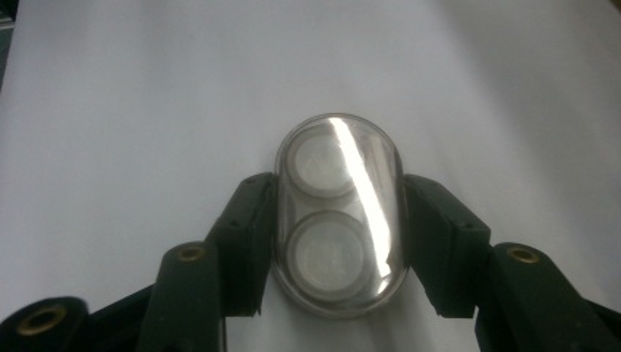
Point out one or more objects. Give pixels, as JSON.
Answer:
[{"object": "clear oval case", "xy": [337, 216]}]

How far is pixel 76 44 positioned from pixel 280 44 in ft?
0.303

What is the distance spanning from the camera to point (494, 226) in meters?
0.114

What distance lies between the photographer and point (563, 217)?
11.7 cm

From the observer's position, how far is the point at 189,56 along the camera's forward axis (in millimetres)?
142

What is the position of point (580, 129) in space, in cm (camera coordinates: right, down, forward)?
(11.4, -1.9, 13.3)

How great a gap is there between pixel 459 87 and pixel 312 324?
11.5 cm

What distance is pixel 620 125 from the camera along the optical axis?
0.441 ft

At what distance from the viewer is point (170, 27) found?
15.0cm

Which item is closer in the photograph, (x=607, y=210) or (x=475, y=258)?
(x=475, y=258)

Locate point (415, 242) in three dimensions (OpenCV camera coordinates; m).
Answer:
(0.026, 0.017, 0.080)

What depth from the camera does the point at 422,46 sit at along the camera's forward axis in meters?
0.149

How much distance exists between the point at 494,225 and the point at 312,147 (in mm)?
76

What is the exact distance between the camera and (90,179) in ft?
0.384

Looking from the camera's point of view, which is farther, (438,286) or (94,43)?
(94,43)

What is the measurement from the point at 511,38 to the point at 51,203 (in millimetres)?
209

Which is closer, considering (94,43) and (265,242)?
(265,242)

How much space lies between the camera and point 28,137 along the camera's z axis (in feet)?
0.406
